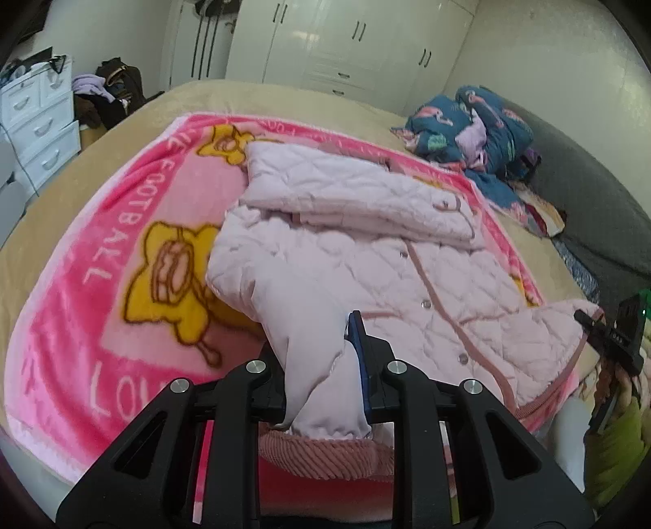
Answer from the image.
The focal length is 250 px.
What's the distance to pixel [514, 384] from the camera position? Around 239mm
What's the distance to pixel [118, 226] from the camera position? Around 279mm
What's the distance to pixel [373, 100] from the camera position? Around 2336mm
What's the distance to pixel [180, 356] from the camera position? Around 208mm
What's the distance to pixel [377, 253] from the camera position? Around 372mm
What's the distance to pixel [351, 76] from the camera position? Around 2100mm
